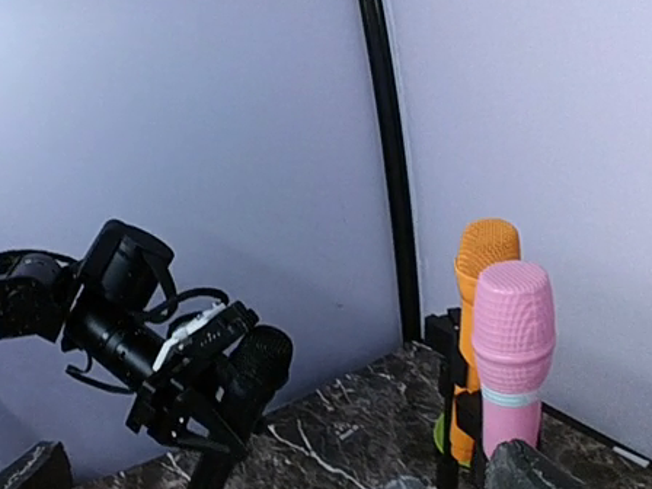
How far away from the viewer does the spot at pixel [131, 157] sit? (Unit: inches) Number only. 26.0
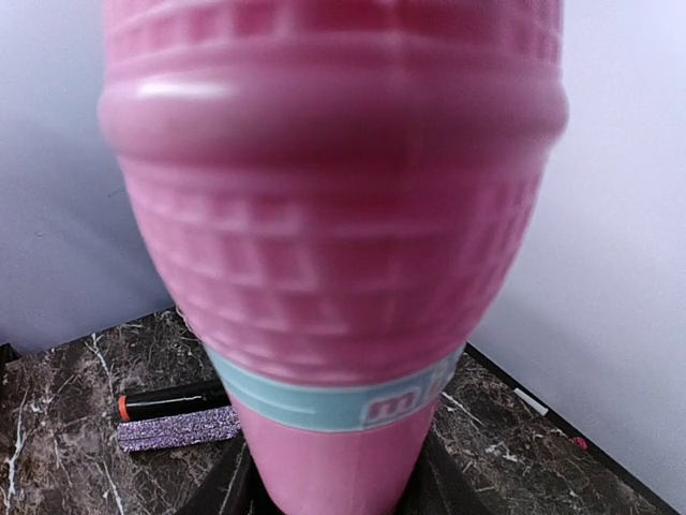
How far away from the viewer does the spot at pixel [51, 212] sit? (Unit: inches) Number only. 18.2
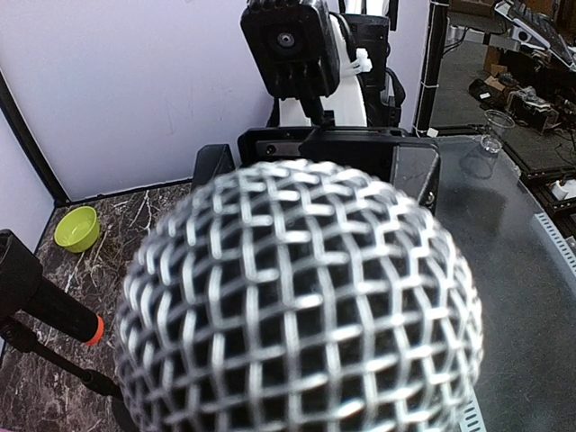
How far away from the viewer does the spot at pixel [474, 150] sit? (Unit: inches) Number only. 27.5
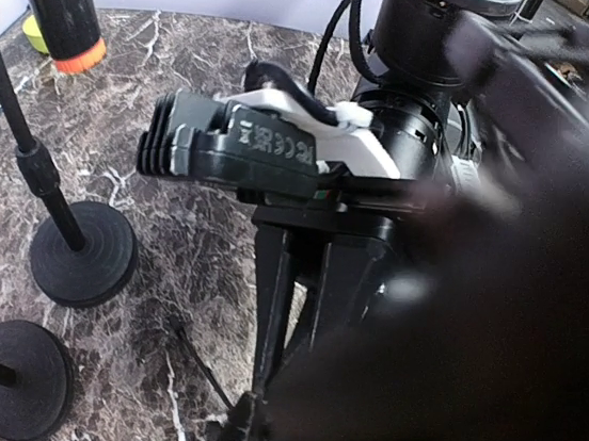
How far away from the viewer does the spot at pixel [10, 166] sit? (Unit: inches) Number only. 13.2
